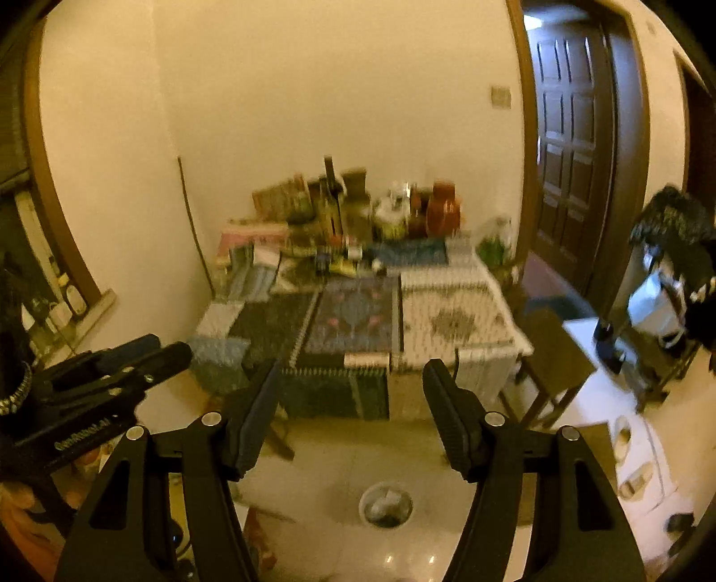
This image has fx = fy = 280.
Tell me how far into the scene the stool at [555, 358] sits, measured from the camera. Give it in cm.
It's about 69.7 cm away.
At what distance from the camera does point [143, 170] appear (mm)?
Looks like 818 mm.
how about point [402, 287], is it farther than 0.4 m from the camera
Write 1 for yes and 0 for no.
1
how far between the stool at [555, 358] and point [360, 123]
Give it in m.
Roughly 1.070 m.
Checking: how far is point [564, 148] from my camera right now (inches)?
Somewhere near 48.9 in.
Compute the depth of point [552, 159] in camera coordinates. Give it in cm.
Point [552, 159] sits about 140.9 cm away.
